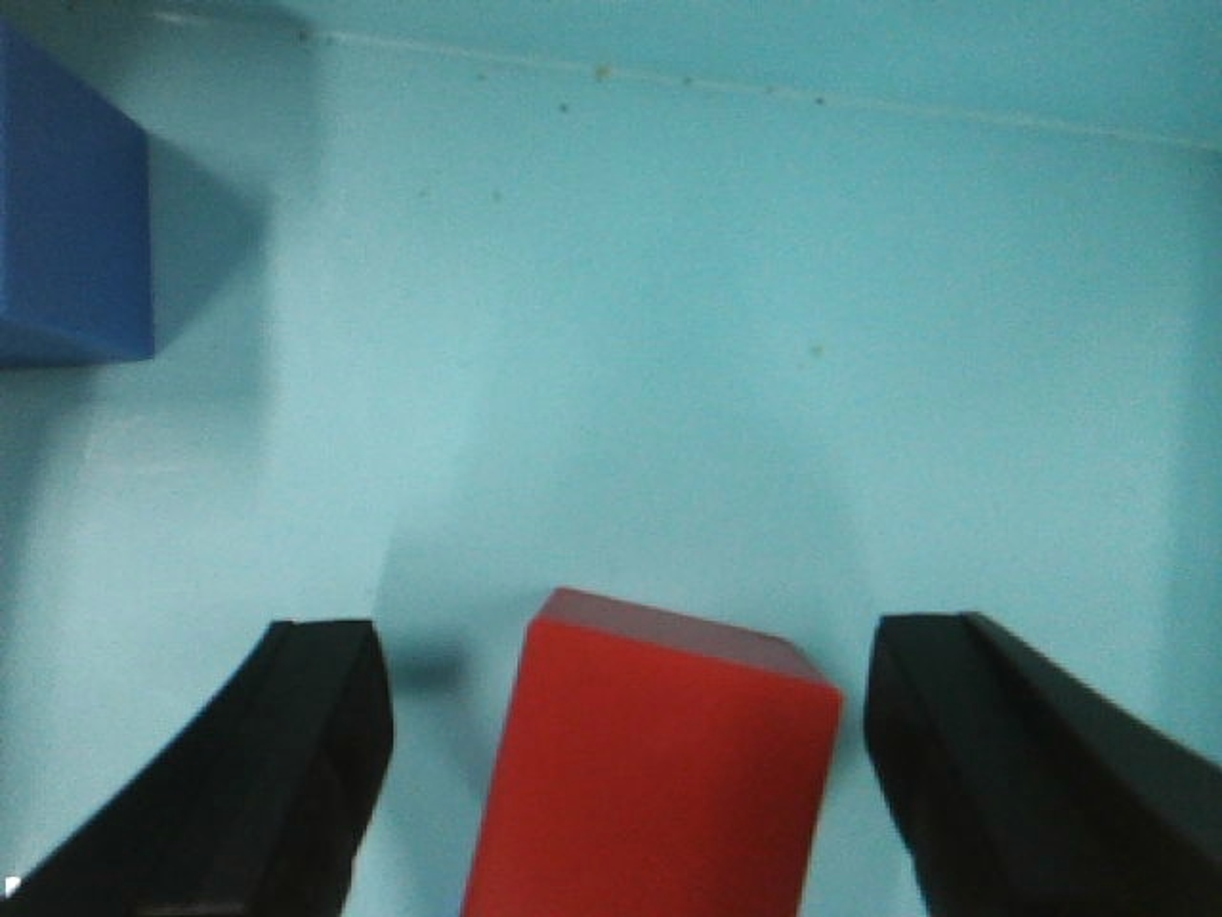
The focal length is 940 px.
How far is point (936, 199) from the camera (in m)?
0.149
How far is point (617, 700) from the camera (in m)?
0.108
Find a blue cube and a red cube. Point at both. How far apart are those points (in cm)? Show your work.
Blue cube: at (65, 213), depth ≈ 12.2 cm
Red cube: at (652, 765), depth ≈ 10.7 cm
Difference across the image ≈ 10.0 cm
Depth difference = 12.2 − 10.7 = 1.5 cm
Distance = √(difference across the image² + depth difference²) = √(10.0² + 1.5²) = 10.1 cm
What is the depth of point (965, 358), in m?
0.148
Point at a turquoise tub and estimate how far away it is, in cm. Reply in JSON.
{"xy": [667, 289], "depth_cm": 14.7}
